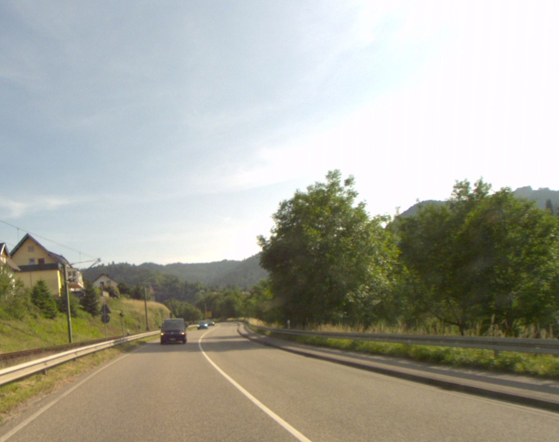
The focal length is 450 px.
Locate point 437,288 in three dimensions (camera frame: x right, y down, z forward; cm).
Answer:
(1271, 612, 4369)

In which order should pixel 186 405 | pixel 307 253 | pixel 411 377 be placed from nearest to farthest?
pixel 186 405 < pixel 411 377 < pixel 307 253

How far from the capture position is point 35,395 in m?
8.39

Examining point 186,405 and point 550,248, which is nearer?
point 186,405

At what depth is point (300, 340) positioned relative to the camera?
28.5m

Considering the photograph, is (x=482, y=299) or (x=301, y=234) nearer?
(x=301, y=234)

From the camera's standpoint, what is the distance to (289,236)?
33.8 metres

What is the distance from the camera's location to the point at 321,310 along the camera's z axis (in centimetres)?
3201

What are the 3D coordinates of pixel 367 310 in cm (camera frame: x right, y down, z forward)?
(539, 599, 3203)

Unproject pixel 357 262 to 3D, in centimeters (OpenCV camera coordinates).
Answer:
(523, 323, 3632)

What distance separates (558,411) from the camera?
851 cm

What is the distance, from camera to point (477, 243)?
40.0 m

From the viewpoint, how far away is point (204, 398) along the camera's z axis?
9.38 meters

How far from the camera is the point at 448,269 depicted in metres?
43.7

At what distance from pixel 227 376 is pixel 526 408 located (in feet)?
24.4

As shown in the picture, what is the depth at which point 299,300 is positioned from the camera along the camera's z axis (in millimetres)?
32648

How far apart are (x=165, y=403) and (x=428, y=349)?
9111 millimetres

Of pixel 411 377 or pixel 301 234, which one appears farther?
pixel 301 234

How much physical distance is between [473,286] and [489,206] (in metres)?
5.91

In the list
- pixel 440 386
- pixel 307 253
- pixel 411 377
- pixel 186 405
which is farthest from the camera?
pixel 307 253

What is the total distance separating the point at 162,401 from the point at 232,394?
1800mm

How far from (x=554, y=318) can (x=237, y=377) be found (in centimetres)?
2923

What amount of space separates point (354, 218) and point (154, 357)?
58.1ft
